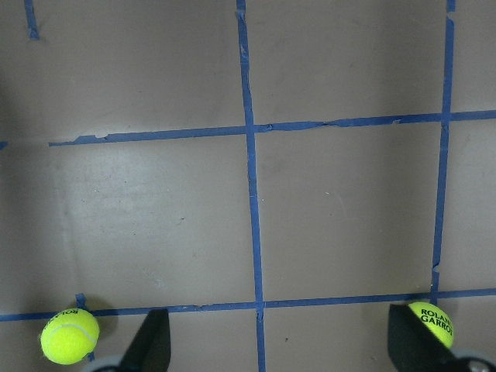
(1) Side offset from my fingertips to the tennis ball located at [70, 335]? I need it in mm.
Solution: 234 to the left
